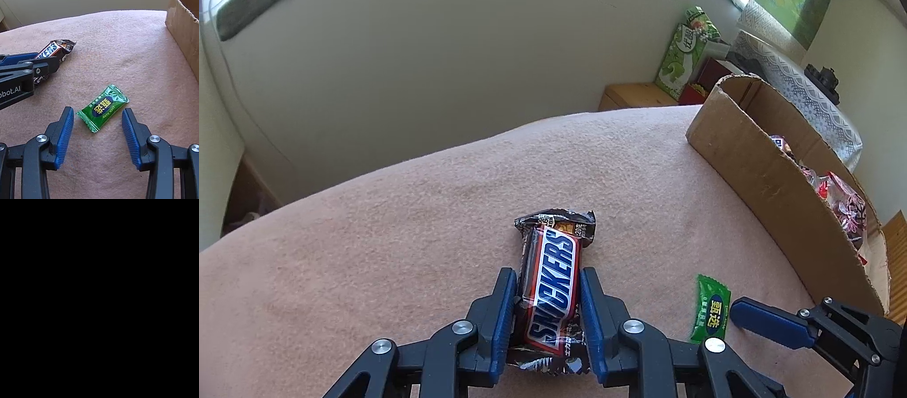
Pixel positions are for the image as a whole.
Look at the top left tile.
Estimate the camera's range to the small green candy at [103, 108]. (Unit: mm) -> Around 128 mm
Estimate the camera's range to the point at [13, 161]. (Unit: mm) -> Around 66 mm
Estimate the camera's range to the point at [42, 74]. (Unit: mm) -> Around 133 mm
Estimate the camera's range to the point at [66, 162]. (Unit: mm) -> Around 118 mm
Estimate the camera's range to the point at [71, 170]. (Unit: mm) -> Around 114 mm
Estimate the camera's range to the point at [10, 107]. (Unit: mm) -> Around 149 mm
what depth is the point at [100, 42] at
(Unit: mm) -> Around 172 mm
So how far away from us is the point at [108, 75] in this picture? (Unit: mm) -> Around 149 mm
